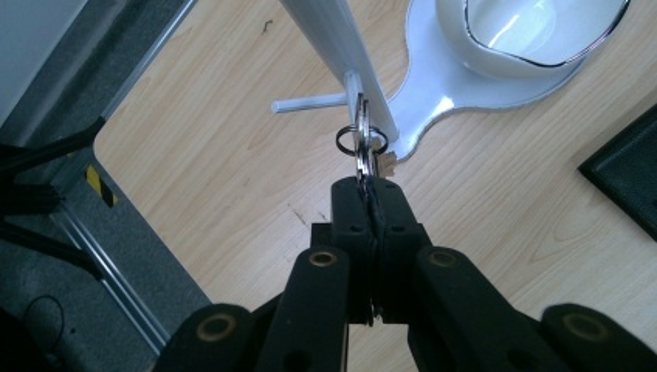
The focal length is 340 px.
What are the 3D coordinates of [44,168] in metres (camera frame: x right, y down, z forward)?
(-1.082, -0.069, 1.266)

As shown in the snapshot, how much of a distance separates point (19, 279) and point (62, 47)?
3.013 ft

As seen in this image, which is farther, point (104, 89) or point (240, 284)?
point (104, 89)

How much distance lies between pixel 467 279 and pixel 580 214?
305 millimetres

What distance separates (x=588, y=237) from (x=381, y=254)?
308mm

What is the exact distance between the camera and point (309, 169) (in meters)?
0.367

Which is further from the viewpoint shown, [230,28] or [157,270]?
[157,270]

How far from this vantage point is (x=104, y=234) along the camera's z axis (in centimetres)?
121.1

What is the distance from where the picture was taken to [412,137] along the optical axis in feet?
1.071

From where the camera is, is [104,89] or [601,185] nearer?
[601,185]

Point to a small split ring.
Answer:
(350, 141)

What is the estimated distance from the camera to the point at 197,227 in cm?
40.1

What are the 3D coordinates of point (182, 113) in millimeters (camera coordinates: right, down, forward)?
(-180, -89, 411)

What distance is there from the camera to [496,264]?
0.314 metres

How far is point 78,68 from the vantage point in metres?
1.237

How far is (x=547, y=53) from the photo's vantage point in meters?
0.284

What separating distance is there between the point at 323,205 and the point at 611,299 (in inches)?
10.73

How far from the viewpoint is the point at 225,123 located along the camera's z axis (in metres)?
0.395
